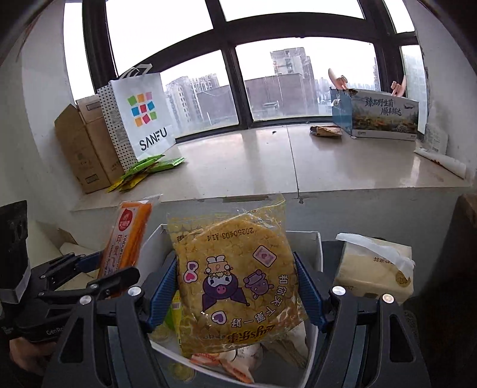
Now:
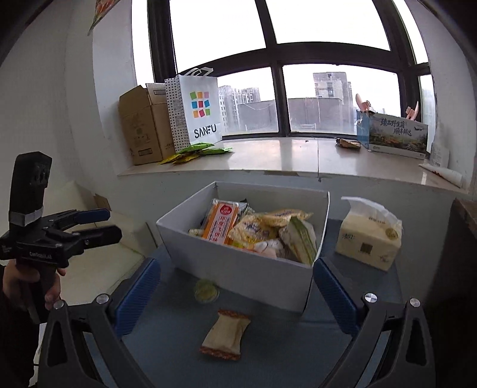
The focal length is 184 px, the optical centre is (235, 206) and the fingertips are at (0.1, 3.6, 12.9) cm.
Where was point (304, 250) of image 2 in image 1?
[288, 355]
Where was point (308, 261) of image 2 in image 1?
[295, 364]
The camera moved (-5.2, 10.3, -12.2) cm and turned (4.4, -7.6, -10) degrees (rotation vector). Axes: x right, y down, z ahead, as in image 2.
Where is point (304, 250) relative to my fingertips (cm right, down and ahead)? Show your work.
In image 1: (288, 355)
Lens distortion: too large to triangulate
Estimated depth ≈ 23.1 cm
Right of the camera ≈ 9.4 cm
Down from the camera ≈ 6.0 cm
From the fingertips = (right, down, depth) − fingertips = (9.4, 6.0, 23.1) − (0.1, 3.6, 12.9) = (9.3, 2.4, 10.2) cm
Between the fingers? no
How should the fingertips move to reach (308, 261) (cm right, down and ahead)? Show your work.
In image 1: (295, 364)
Lens distortion: too large to triangulate
Estimated depth ≈ 22.7 cm
Right of the camera ≈ 9.9 cm
Down from the camera ≈ 7.4 cm
From the fingertips = (right, down, depth) − fingertips = (9.9, 7.4, 22.7) − (0.1, 3.6, 12.9) = (9.8, 3.8, 9.8) cm
Between the fingers? no
